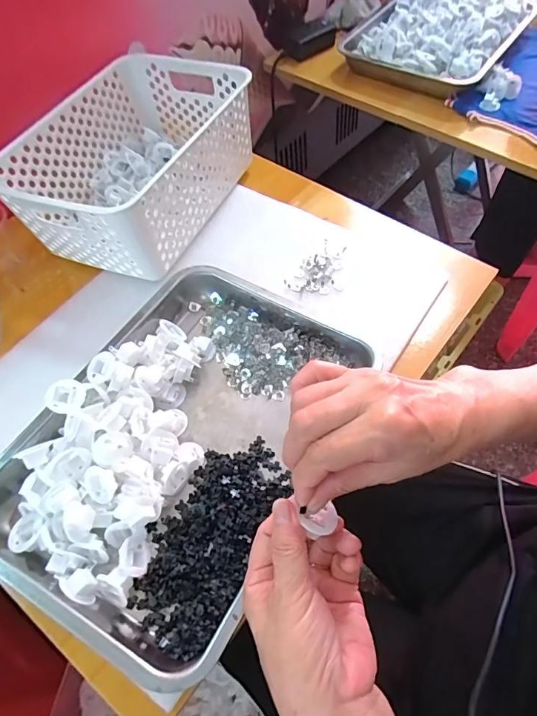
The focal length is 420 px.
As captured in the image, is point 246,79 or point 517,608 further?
point 246,79

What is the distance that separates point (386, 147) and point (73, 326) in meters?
1.003

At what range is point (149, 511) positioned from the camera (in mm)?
372

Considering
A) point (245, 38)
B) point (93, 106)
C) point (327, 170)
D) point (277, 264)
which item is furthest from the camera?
point (327, 170)

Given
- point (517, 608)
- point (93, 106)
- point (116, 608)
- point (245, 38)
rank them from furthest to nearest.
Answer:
point (245, 38)
point (93, 106)
point (116, 608)
point (517, 608)

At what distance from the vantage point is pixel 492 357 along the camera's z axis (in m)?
0.990

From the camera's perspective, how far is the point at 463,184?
1.177m

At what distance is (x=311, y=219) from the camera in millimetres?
590

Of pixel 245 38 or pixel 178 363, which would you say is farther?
pixel 245 38

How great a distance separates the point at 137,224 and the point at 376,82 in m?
0.523

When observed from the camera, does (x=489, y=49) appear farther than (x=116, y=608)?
Yes

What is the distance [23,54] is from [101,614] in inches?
27.66

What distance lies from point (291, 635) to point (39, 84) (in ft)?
2.533

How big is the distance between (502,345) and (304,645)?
0.956 m

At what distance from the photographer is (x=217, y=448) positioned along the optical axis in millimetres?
430

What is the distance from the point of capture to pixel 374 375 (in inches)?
10.28

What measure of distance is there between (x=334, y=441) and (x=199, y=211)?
0.448m

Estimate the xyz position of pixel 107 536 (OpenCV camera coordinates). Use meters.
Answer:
(-0.139, 0.161, 0.380)

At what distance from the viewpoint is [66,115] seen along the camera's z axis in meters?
0.616

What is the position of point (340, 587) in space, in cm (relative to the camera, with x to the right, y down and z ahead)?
(5.1, 16.0, 27.1)

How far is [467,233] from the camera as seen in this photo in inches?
44.39

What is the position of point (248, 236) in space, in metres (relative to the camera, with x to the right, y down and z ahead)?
(-0.022, -0.162, 0.602)

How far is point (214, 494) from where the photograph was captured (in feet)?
1.282
